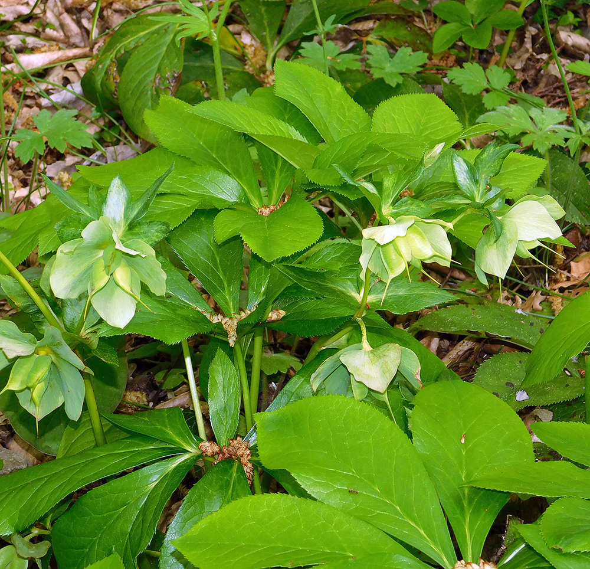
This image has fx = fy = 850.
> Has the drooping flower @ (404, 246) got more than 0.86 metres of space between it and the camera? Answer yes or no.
no
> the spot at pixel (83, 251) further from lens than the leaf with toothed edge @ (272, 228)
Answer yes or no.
no
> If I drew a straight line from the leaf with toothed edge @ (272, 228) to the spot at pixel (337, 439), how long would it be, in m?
roughly 0.124 metres
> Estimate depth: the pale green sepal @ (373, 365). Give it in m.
roughly 0.442 metres
